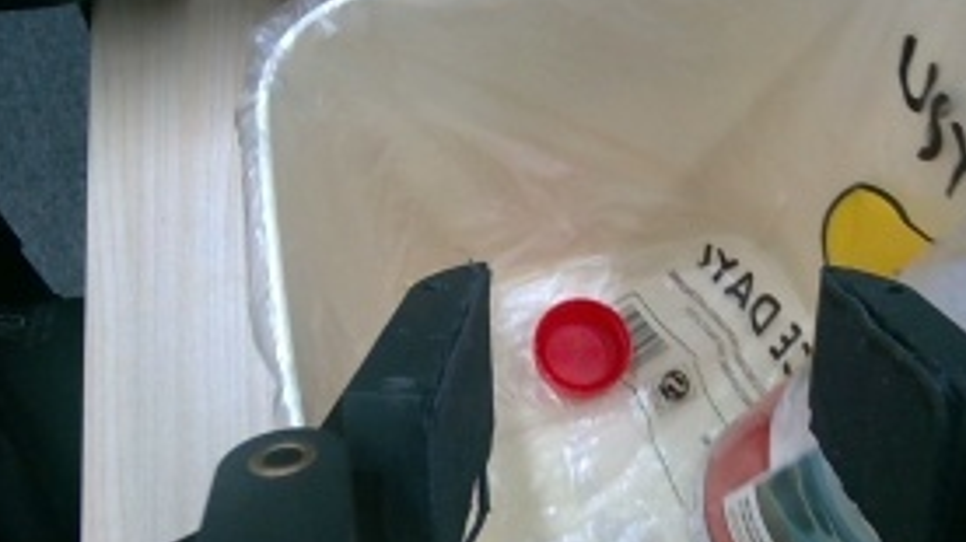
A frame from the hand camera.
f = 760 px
[request] will need to grip the red cap, how wide is it
[reply] 3.3 cm.
[request] For this image, determine the depth of the red cap.
[reply] 25.8 cm.
[request] Could you tell me how far apart the plastic bottle near (792, 526) and the red cap near (582, 344) really are?
[reply] 11.6 cm.
[request] camera to the plastic bottle distance pls
[reply] 15.4 cm.
